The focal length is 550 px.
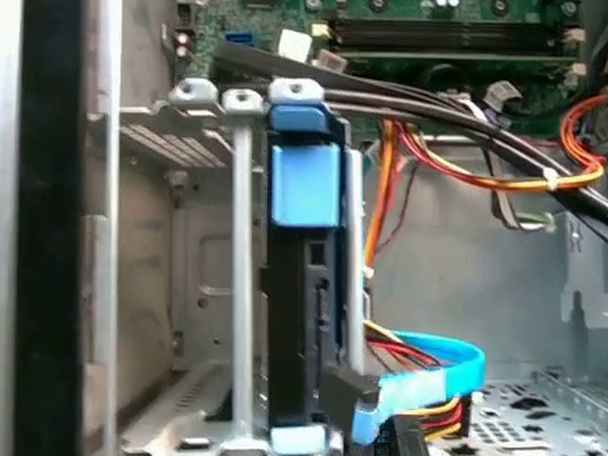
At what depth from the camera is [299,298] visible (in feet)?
0.603

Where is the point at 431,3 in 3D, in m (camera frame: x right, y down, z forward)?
(0.077, -0.135, 0.320)

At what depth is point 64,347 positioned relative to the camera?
0.165 metres

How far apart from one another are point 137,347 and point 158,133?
0.100m

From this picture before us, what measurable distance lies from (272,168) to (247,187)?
0.011 m

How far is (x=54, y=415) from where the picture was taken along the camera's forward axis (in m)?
0.164

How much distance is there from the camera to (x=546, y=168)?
0.244 metres

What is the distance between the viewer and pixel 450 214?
1.102 ft

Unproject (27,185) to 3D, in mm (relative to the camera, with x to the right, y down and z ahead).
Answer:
(-81, -13, 166)

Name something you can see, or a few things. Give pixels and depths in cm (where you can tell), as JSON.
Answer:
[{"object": "disk", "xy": [304, 189], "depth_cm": 18.1}, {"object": "cable connector", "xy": [352, 394]}]

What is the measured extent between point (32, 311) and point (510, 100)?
267 millimetres

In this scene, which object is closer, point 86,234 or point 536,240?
point 86,234

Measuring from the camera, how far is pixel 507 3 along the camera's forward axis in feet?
1.045

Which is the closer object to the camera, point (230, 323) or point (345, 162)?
point (345, 162)

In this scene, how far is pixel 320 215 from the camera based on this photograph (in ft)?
0.592

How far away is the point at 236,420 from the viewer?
0.183m

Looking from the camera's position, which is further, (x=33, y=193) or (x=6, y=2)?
(x=6, y=2)

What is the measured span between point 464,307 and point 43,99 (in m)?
0.258
